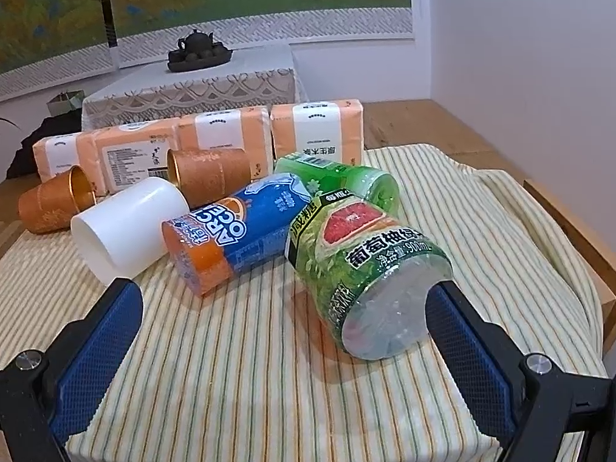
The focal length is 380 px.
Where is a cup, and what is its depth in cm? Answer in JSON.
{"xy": [49, 205], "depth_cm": 37.1}
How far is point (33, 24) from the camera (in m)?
1.576
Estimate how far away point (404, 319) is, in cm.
20.4
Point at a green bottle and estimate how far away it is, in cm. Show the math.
Position in the image: (322, 174)
Opposite edges: (275, 164), (398, 195)
Size in the image = sqrt((398 - 275)**2 + (195 - 164)**2) = 127 px
Actual size ~ 12.7 cm
Depth = focal length * actual size / size in the image = 380 * 12.7 / 127 = 38.0 cm
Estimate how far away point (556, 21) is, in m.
0.754
